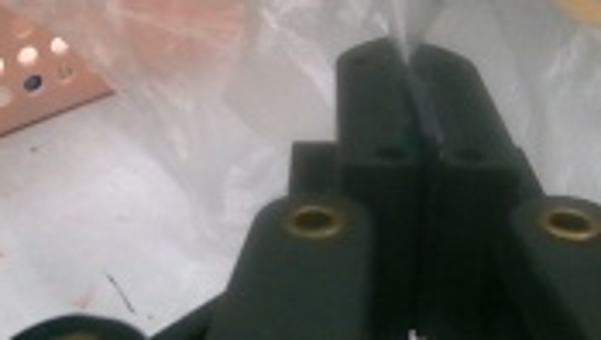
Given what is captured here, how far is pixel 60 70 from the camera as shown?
1.126 ft

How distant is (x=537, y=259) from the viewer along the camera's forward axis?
6.7 cm

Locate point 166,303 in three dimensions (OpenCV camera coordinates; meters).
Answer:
(-0.047, 0.047, 0.275)

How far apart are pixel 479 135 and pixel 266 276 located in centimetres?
3.2

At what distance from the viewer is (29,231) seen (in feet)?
0.99

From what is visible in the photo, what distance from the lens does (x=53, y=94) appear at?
348 millimetres

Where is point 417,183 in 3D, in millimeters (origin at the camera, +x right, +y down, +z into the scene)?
(13, 1, 82)

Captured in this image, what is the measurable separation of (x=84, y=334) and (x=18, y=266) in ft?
0.80

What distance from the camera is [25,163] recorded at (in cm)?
33.2

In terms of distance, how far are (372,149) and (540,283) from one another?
0.083ft

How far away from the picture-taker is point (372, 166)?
80mm

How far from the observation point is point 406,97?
96 millimetres

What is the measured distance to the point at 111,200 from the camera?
0.32 m

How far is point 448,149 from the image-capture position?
80 mm

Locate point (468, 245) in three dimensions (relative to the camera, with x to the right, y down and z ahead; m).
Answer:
(0.018, 0.008, 0.080)
